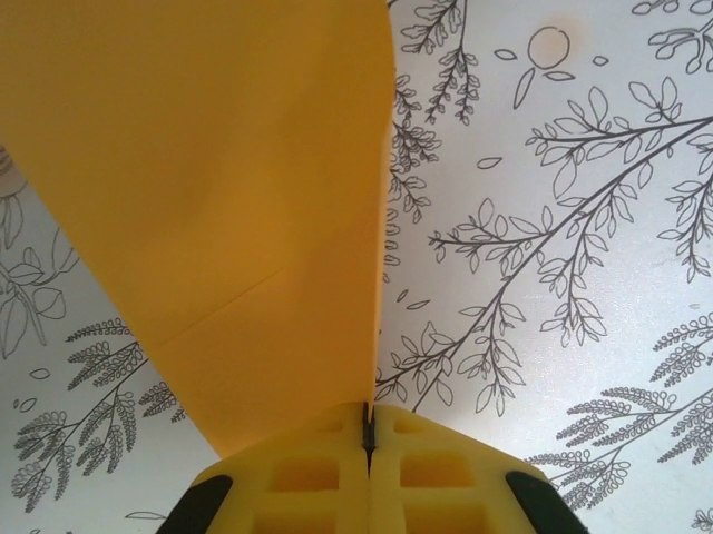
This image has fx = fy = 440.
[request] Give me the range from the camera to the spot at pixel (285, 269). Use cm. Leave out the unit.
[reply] 10.5
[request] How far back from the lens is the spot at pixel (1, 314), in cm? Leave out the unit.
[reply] 11.6
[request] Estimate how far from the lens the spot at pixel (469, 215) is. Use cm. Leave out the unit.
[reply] 10.3
